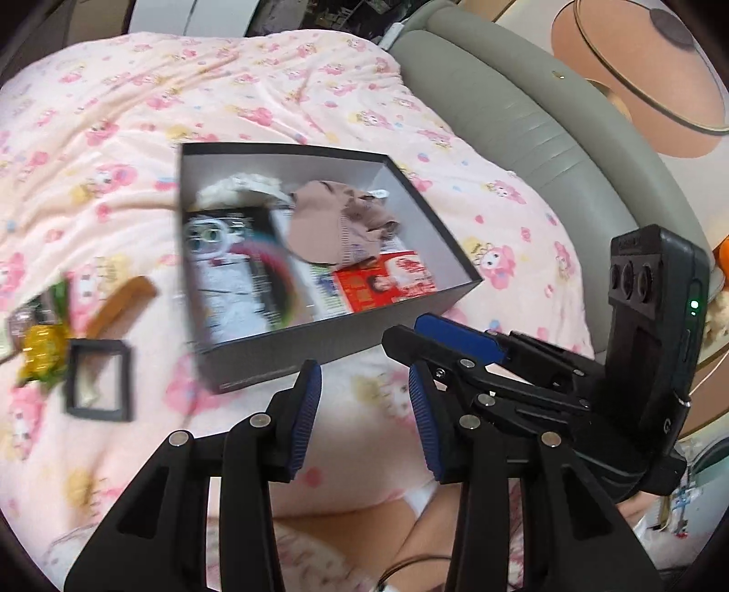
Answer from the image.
**Question:** Is pixel <223, 269> located more distant from the camera compared to pixel <406, 345>? Answer yes or no.
**Answer:** yes

**Question:** In this photo, does pixel <410, 133> lie less than 1.2m from the point the shot was taken from? Answer yes or no.
**Answer:** yes

**Question:** How far from the camera would you say pixel <377, 102> is? Use a full sentence.
**Answer:** Pixel <377, 102> has a depth from the camera of 0.596m.

**Question:** nearer the camera? pixel <149, 277> or pixel <535, 208>
Use a full sentence.
**Answer:** When pixel <149, 277> and pixel <535, 208> are compared by distance to the camera, the closer is pixel <149, 277>.

**Question:** Depth of pixel <564, 279> from the viewer? Use a full sentence.
**Answer:** From the viewpoint of this photo, pixel <564, 279> is 0.442m away.

